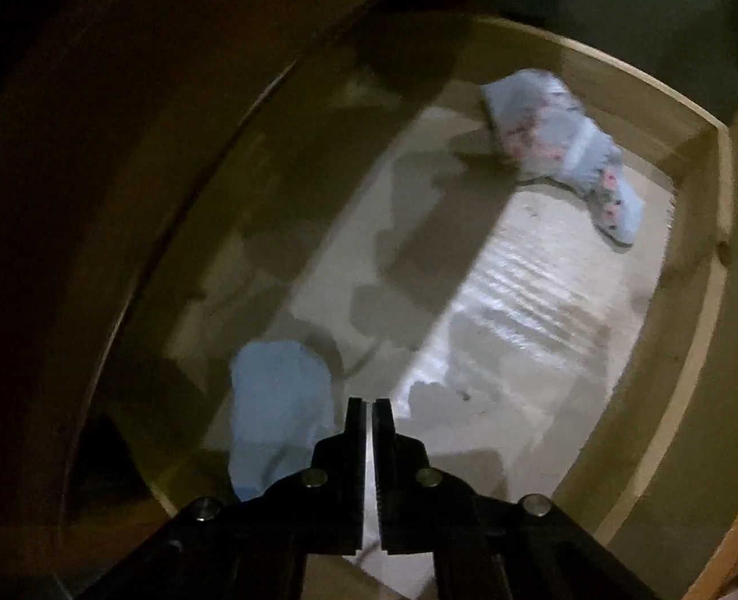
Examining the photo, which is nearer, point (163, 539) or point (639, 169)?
point (163, 539)

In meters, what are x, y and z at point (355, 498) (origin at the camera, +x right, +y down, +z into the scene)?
(-0.003, 0.047, 0.074)

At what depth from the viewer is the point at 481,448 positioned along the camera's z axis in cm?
17.4

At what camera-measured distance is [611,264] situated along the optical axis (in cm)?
17.6

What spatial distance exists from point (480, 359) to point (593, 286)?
0.083m

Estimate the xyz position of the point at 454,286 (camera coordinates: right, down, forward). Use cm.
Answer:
(5.1, -0.8, 20.3)

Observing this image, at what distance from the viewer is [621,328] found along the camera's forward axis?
16.5cm

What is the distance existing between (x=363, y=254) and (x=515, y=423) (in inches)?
5.50

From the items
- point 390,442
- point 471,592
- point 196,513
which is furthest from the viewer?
point 390,442

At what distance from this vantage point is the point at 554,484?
0.155 meters

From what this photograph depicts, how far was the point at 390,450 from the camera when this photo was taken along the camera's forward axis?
0.306 ft

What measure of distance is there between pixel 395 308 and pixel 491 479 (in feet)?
0.380

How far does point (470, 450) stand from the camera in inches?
6.92

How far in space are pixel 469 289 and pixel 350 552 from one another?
16.2 centimetres

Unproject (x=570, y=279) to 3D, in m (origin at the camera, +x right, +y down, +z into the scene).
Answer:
(0.119, -0.013, 0.182)

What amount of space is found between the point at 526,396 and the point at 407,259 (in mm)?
109

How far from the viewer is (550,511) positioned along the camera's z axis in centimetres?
6.2

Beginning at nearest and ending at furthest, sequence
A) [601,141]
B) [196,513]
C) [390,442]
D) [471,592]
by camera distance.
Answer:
[471,592], [196,513], [390,442], [601,141]

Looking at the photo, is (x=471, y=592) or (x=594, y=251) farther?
(x=594, y=251)

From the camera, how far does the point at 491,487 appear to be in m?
0.167

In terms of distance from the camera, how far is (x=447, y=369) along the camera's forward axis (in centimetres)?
19.2

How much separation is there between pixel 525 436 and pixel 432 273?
111 mm

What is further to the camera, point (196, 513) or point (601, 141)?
point (601, 141)
